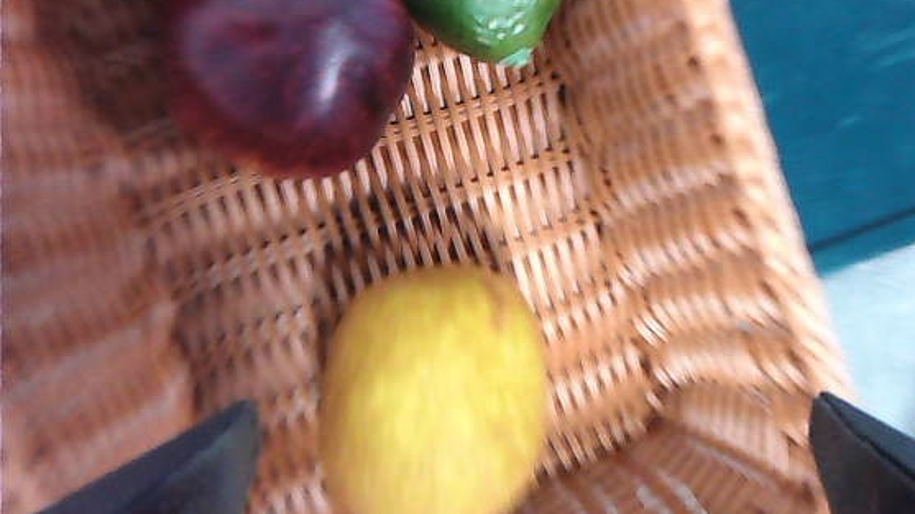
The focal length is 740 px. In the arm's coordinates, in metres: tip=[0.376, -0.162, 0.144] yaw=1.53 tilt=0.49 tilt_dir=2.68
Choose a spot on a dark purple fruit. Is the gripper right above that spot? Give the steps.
Dark purple fruit: pixel (293, 45)
Going straight down, the gripper lands at: (490, 382)
Gap right in the picture ≈ -0.045 m
Gap up in the picture ≈ 0.076 m
Picture right, in the arm's axes = (cos(yaw), sin(yaw)) = (cos(1.53), sin(1.53)) = (0.041, 0.999)
Picture up, in the arm's axes = (-sin(yaw), cos(yaw)) = (-0.999, 0.041)
Move = gap right · picture right + gap up · picture up = -0.045 · (0.041, 0.999) + 0.076 · (-0.999, 0.041) = (-0.078, -0.042) m
Goal = tip + move = (0.376, -0.162) + (-0.078, -0.042) = (0.298, -0.204) m
Length of the move = √((-0.078)² + (-0.042)²) = 0.089 m
Lined up (within 0.02 m)? 0.089 ≥ 0.02, so no
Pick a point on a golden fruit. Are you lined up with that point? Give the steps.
Golden fruit: pixel (432, 403)
Going straight down, the gripper lands at: (490, 382)
Gap right in the picture ≈ -0.014 m
Gap up in the picture ≈ -0.004 m
Picture right, in the arm's axes = (cos(yaw), sin(yaw)) = (cos(1.53), sin(1.53)) = (0.041, 0.999)
Picture up, in the arm's axes = (-sin(yaw), cos(yaw)) = (-0.999, 0.041)
Move = gap right · picture right + gap up · picture up = -0.014 · (0.041, 0.999) + (-0.004) · (-0.999, 0.041) = (0.003, -0.014) m
Goal = tip + move = (0.376, -0.162) + (0.003, -0.014) = (0.379, -0.176) m
Length of the move = √(0.003² + (-0.014)²) = 0.014 m
Lined up (within 0.02 m)? 0.014 < 0.02, so yes
